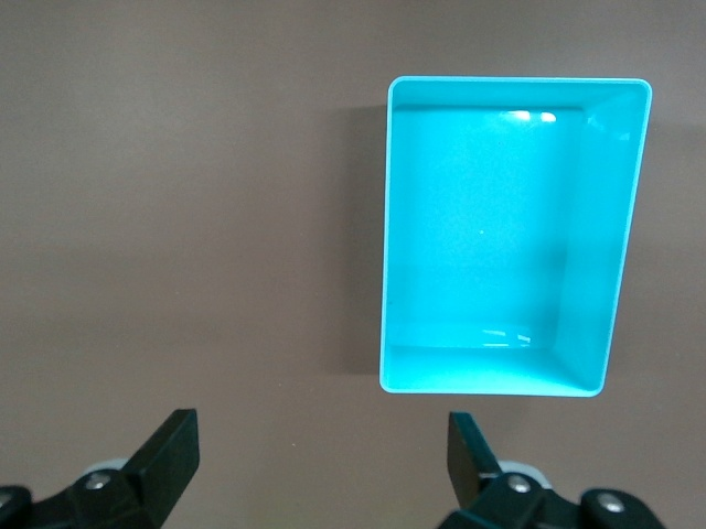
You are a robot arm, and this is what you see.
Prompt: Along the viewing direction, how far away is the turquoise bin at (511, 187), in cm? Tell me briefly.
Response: About 50.6 cm.

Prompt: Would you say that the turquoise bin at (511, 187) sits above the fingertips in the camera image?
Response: Yes.

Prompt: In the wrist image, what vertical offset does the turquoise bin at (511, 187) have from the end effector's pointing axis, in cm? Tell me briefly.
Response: Looks like 11.2 cm up.

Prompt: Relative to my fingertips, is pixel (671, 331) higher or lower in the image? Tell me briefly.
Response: Pixel (671, 331) is higher in the image.

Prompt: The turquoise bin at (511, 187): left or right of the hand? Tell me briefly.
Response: right

